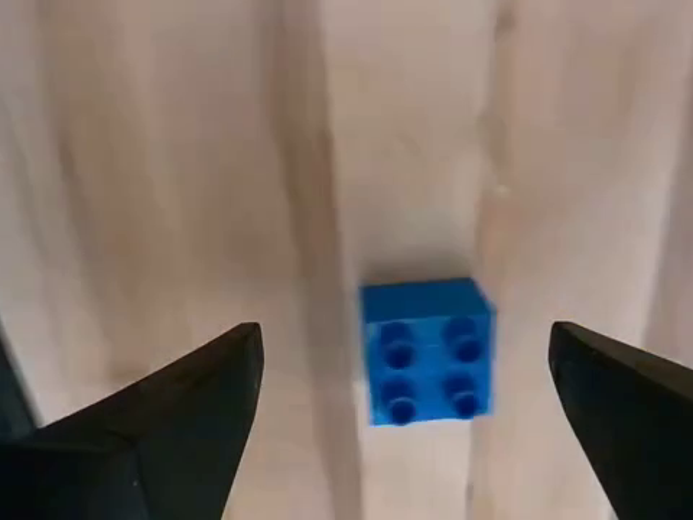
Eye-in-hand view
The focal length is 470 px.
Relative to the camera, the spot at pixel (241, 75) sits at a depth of 10.6 centimetres.
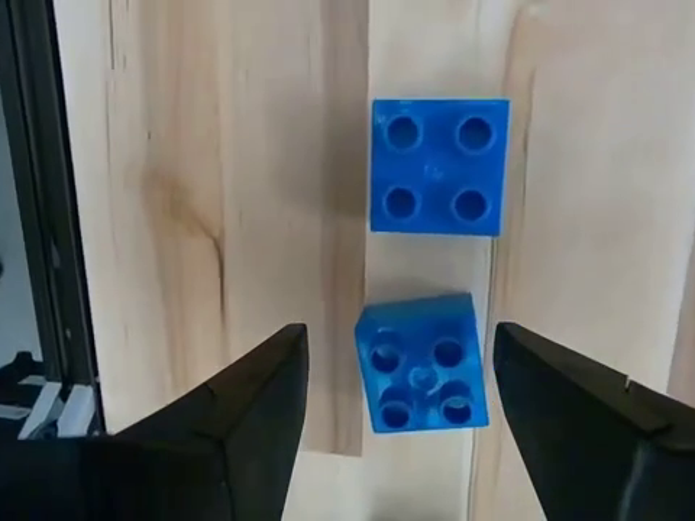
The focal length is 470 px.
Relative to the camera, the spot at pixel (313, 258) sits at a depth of 14.0 centimetres.
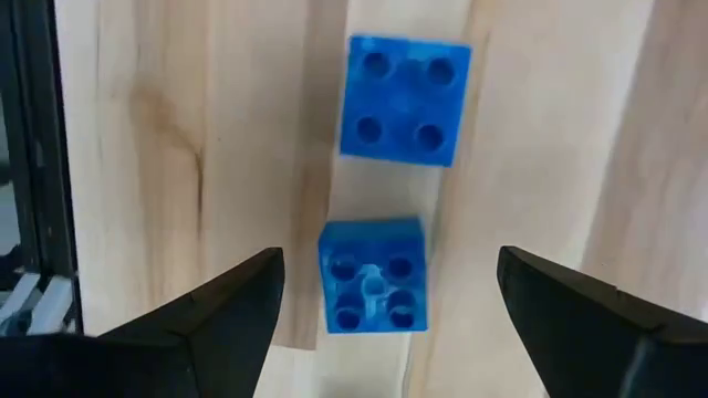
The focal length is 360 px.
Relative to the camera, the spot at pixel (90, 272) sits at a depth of 13.5 centimetres.
